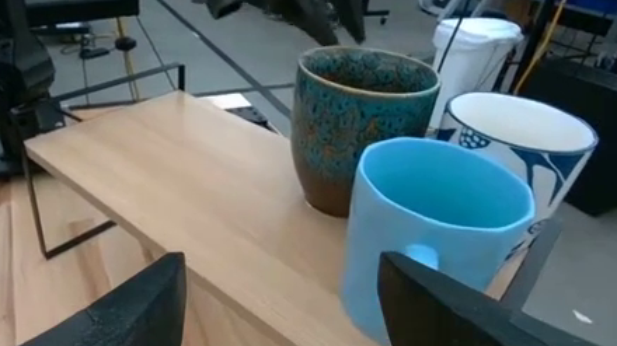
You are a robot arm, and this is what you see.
**Question:** Let me know the depth of the teal patterned pot at (340,108). I need it in cm. Answer in a sentence.
**Answer:** The range from the camera to the teal patterned pot at (340,108) is 29.4 cm.

**Question:** How far are the tips of the gripper jaws from the blue-patterned white mug at (508,126), in cm? Answer in a sentence.
**Answer:** The gap between the jaw tips and the blue-patterned white mug at (508,126) is about 22.2 cm.

**Question:** What is the vertical displacement of the teal patterned pot at (340,108) from the gripper axis in the gripper's own frame, in cm? Answer in a sentence.
**Answer:** The TCP, moving up or down in the tool frame to center on the teal patterned pot at (340,108), needs to go 0.2 cm up.

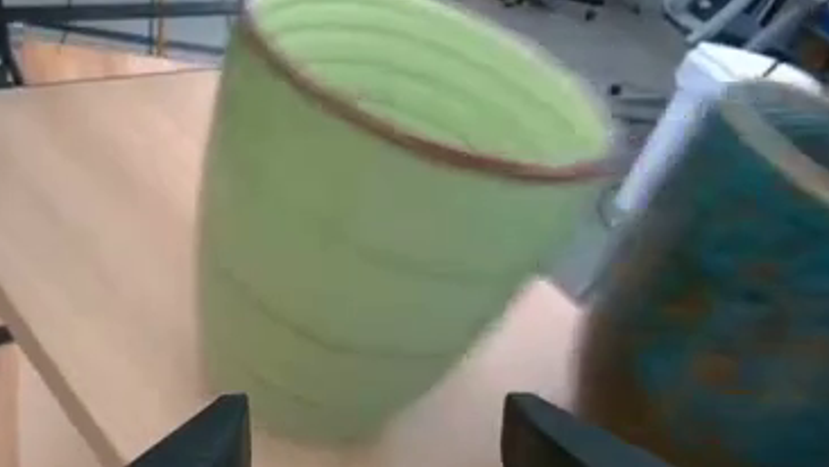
**Question:** Let me know the depth of the green mug. I need it in cm. Answer in a sentence.
**Answer:** The range from the camera to the green mug is 13.5 cm.

**Question:** How far are the tips of the gripper jaws from the teal patterned pot at (816,327), in cm? Answer in a sentence.
**Answer:** The gap between the jaw tips and the teal patterned pot at (816,327) is about 10.5 cm.

**Question:** What is the vertical displacement of the green mug from the gripper axis in the gripper's own frame, in cm? Answer in a sentence.
**Answer:** The TCP, moving up or down in the tool frame to center on the green mug, needs to go 3.0 cm up.

